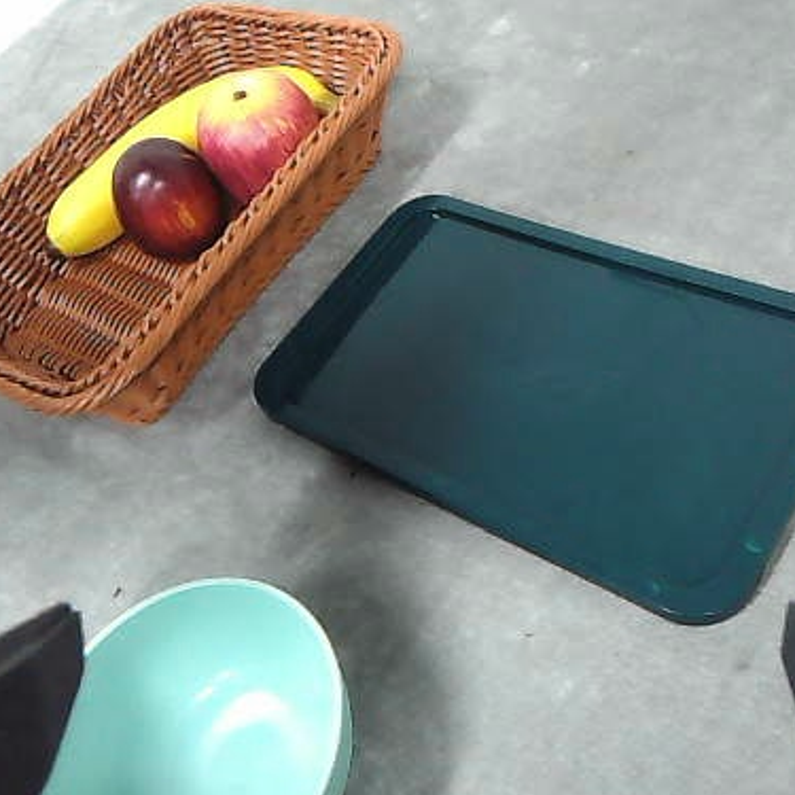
<question>I want to know how far the red-orange fruit @ (255,128) is from the camera.</question>
<answer>20.3 in</answer>
<question>Planning a pinch grasp on the red-orange fruit @ (255,128): how wide is it?</question>
<answer>2.6 in</answer>
<question>From the camera's point of view, which is nearer: the bowl @ (193,743) or the dark maroon fruit @ (168,198)?</question>
<answer>The bowl</answer>
<question>What's the depth of the wicker basket @ (34,331) in this frame?</question>
<answer>22.3 in</answer>
<question>Who is nearer to the camera, the banana @ (87,210) or the dark green tray @ (575,393)?</question>
<answer>The dark green tray</answer>
